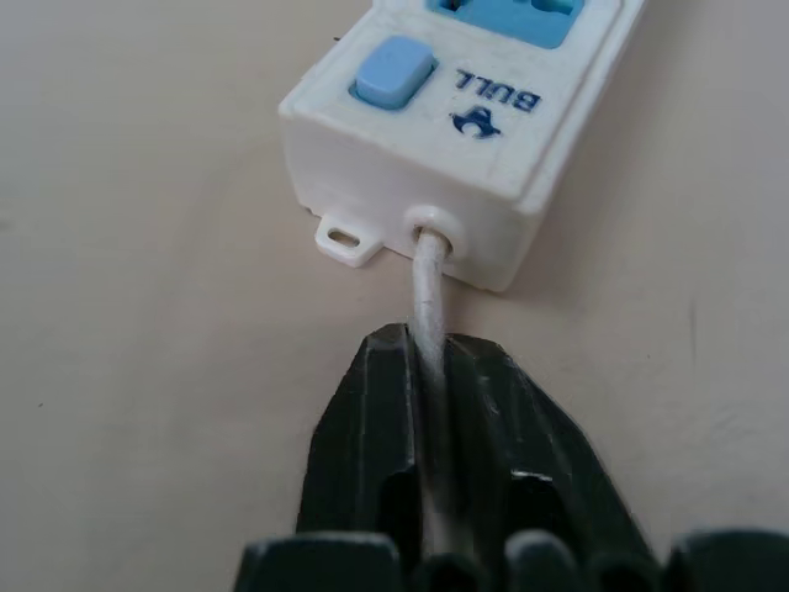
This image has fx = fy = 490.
The blue switch at 398,67 — how wide is it in reality? 1.4 cm.
